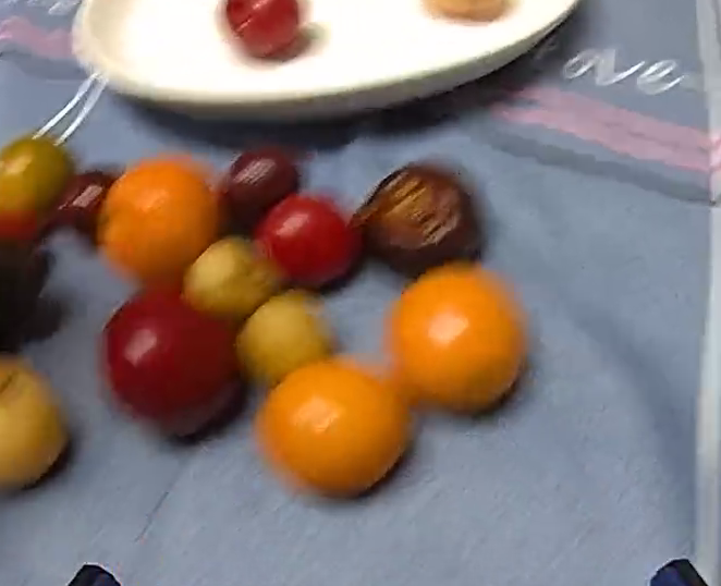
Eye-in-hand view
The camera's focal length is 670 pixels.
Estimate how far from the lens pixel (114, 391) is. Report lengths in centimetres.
17.5
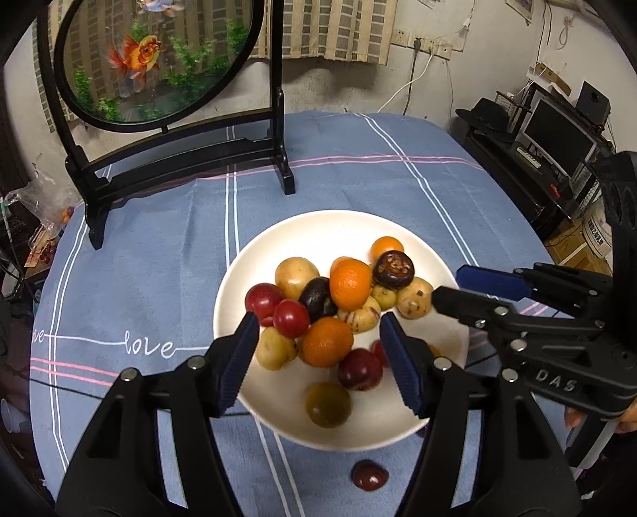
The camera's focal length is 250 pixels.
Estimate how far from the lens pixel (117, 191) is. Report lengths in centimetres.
29.8
